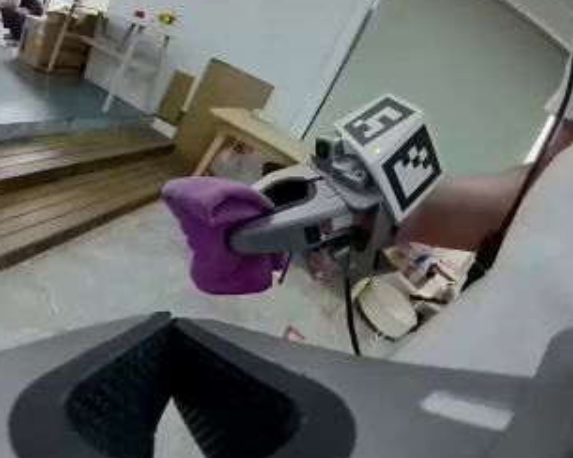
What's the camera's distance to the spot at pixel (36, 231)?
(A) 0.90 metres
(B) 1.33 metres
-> A
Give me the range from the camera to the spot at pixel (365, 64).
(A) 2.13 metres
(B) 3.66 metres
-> A
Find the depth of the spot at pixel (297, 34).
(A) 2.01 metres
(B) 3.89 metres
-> A
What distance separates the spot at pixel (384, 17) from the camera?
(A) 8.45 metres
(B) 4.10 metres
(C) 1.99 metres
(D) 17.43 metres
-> C
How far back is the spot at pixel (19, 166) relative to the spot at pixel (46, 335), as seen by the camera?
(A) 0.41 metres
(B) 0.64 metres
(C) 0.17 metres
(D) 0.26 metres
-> C
